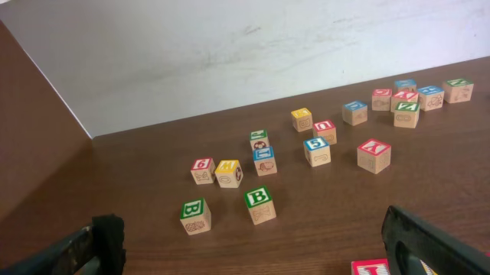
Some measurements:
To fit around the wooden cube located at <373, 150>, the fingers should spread 0.047 meters.
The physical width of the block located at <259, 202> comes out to 0.030 meters.
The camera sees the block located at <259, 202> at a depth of 0.295 meters.
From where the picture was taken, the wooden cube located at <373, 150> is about 0.324 meters away.
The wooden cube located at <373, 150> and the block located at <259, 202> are 0.166 meters apart.
